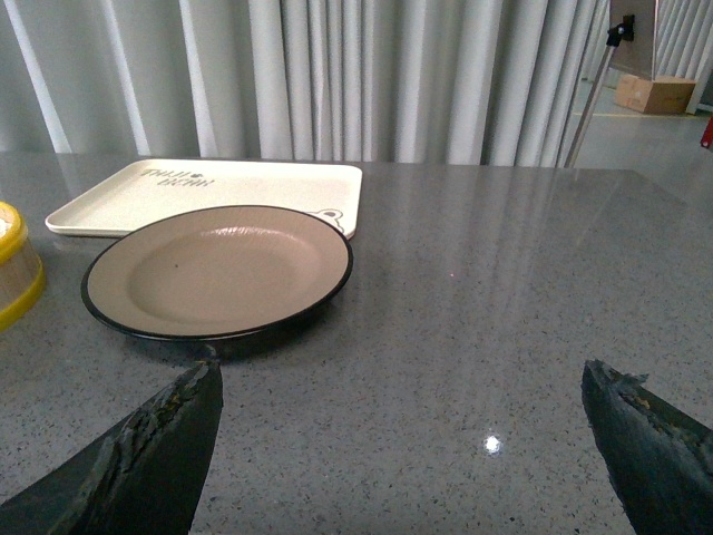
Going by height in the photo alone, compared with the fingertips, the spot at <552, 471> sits lower.
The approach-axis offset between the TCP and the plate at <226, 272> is 28.9 centimeters.
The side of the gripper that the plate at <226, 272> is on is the left.
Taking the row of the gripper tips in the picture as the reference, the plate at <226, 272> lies above it.
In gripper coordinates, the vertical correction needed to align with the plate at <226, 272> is 14.1 centimeters down.
